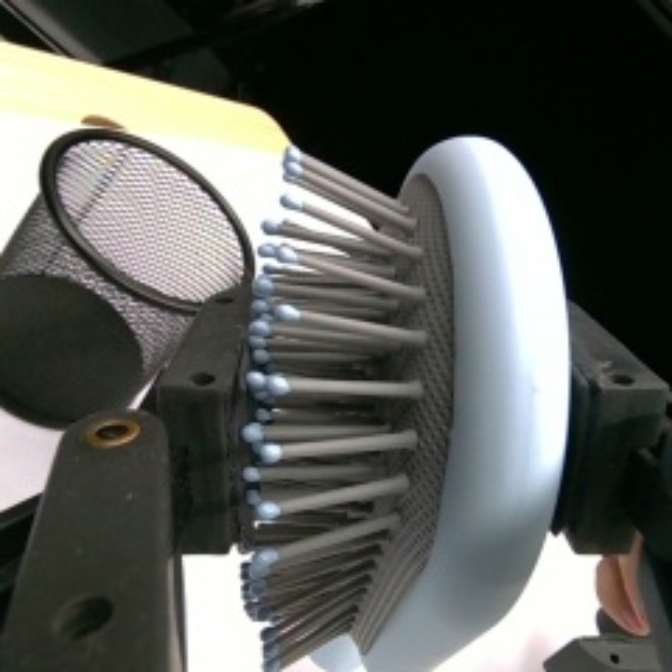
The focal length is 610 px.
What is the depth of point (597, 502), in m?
0.085
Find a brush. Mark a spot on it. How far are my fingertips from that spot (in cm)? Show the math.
Where the fingertips would meet: at (400, 346), depth ≈ 11.2 cm
Brush: at (407, 382), depth ≈ 8.9 cm
Forward = object depth - fingertip depth = 8.9 - 11.2 = -2.3 cm
Right of the fingertips ≈ -0.1 cm
Down from the fingertips ≈ 0.5 cm
Straight-line distance = sqrt(forward^2 + right^2 + down^2) = sqrt((-2.3)^2 + (-0.1)^2 + 0.5^2) = 2.4 cm
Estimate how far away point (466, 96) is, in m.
1.197
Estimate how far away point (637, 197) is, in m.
1.057
